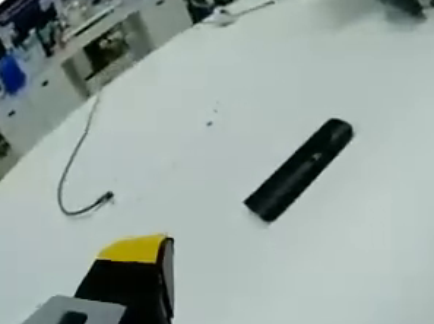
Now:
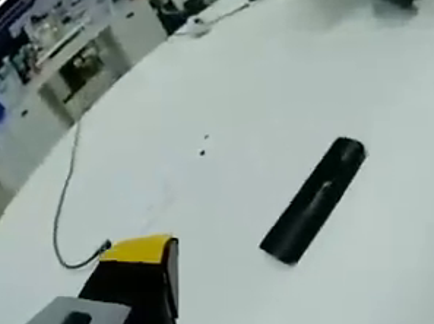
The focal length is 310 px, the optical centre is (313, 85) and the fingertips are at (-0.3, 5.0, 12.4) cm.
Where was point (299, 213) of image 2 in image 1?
[284, 179]
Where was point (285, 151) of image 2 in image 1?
[283, 127]
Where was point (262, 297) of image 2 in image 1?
[249, 262]
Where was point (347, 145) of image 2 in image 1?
[338, 126]
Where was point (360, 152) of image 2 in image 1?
[348, 133]
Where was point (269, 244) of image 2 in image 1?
[253, 203]
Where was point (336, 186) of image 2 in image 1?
[322, 158]
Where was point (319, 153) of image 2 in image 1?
[312, 130]
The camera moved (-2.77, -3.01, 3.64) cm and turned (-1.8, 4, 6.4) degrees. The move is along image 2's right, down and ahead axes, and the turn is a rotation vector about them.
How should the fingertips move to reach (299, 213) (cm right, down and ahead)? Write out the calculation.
Same point in image 1: (284, 179)
Lens distortion: too large to triangulate
Depth ≈ 28.8 cm
Right of the camera ≈ -1.4 cm
Down from the camera ≈ 12.7 cm
Offset = (right, down, depth) - fingertips = (-1.4, 12.7, 28.8) - (-0.3, 5.0, 12.4) = (-1.1, 7.7, 16.4) cm
Between the fingers? no
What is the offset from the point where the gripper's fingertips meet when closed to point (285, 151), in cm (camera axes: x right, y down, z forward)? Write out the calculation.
Same point in image 1: (283, 127)
Lens distortion: small
With the camera's turn undone = (283, 127) rotated by (1.8, -4, -6.4) degrees = (266, 122)
Parallax in y = 122 - 151 = -29 px
Pixels from centre = 122 - 85 = 37 px
Depth = (focal length * move down - pixels from centre * move ahead) / parallax = (310 * (-3.01) - 37 * 3.64) / (-29) = (-933.1 - 134.68) / (-29) = -1067.78 / (-29) = 36.8 cm
Right of the camera ≈ -3.4 cm
Down from the camera ≈ 8.0 cm
Offset = (right, down, depth) - fingertips = (-3.4, 8.0, 36.8) - (-0.3, 5.0, 12.4) = (-3.1, 3.0, 24.4) cm
Between the fingers? no
